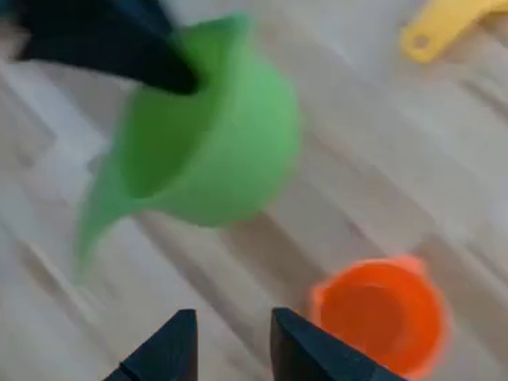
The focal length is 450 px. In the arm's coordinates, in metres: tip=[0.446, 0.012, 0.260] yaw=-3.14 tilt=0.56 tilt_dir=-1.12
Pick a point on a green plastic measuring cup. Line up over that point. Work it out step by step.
Green plastic measuring cup: at (197, 165)
Where the gripper would land: (295, 318)
Error right in the image ≈ -0.024 m
Error up in the image ≈ 0.059 m
Image right, in the arm's axes = (cos(yaw), sin(yaw)) = (cos(-3.14), sin(-3.14)) = (-1.000, -0.002)
Image up, in the arm's axes = (-sin(yaw), cos(yaw)) = (0.002, -1.000)
Move = error right · image right + error up · image up = -0.024 · (-1.000, -0.002) + 0.059 · (0.002, -1.000) = (0.024, -0.059) m
New position = tip + move = (0.446, 0.012) + (0.024, -0.059) = (0.470, -0.047) m
Distance to move = √(0.024² + (-0.059)²) = 0.064 m
Already lined up (within 0.02 m)? 0.064 ≥ 0.02, so no
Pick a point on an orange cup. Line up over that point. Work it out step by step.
Orange cup: at (377, 304)
Where the gripper would land: (295, 318)
Error right in the image ≈ 0.063 m
Error up in the image ≈ 0.011 m
Image right, in the arm's axes = (cos(yaw), sin(yaw)) = (cos(-3.14), sin(-3.14)) = (-1.000, -0.002)
Image up, in the arm's axes = (-sin(yaw), cos(yaw)) = (0.002, -1.000)
Move = error right · image right + error up · image up = 0.063 · (-1.000, -0.002) + 0.011 · (0.002, -1.000) = (-0.063, -0.011) m
New position = tip + move = (0.446, 0.012) + (-0.063, -0.011) = (0.383, 0.001) m
Distance to move = √((-0.063)² + (-0.011)²) = 0.064 m
Already lined up (within 0.02 m)? 0.064 ≥ 0.02, so no
